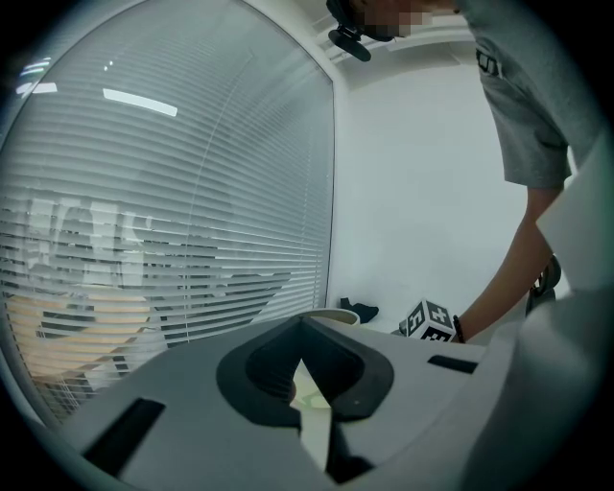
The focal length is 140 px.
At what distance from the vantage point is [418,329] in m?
0.19

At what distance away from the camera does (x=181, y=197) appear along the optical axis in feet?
0.80

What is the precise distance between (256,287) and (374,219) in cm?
59.4

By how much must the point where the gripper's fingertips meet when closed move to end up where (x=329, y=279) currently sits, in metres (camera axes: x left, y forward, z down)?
(-0.106, 0.599, 0.123)

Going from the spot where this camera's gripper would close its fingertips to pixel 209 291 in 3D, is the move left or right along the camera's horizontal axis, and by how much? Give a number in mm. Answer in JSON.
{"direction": "left", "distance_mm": 236}

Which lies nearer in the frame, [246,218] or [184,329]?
[184,329]

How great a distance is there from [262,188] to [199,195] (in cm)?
18.2

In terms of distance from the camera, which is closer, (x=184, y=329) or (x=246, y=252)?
(x=184, y=329)

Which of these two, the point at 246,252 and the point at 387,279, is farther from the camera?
the point at 387,279

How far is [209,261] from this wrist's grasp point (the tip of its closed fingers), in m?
0.30

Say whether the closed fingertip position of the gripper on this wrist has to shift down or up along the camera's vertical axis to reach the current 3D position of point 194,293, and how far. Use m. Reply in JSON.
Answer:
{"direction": "down", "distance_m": 0.057}

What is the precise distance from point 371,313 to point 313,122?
0.98m

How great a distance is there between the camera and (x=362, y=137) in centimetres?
68.2

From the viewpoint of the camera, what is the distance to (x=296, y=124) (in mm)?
509

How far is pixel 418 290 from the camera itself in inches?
21.51

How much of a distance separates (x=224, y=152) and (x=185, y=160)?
101 millimetres

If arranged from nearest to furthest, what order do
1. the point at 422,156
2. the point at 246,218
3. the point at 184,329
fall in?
the point at 184,329 < the point at 246,218 < the point at 422,156

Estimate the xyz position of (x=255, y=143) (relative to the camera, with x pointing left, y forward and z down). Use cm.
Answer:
(15.5, 37.5, -30.8)

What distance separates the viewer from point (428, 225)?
20.97 inches

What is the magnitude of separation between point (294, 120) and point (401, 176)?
0.55 m

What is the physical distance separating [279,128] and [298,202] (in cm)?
28.8

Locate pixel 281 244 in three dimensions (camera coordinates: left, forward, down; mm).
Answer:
(83, 471, -2)

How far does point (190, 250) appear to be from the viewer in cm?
26.5

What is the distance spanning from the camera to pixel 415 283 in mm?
555

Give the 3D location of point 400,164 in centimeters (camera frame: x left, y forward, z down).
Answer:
(-46.3, 58.9, -39.7)

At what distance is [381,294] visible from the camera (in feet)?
2.07

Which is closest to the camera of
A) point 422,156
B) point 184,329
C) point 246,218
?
point 184,329
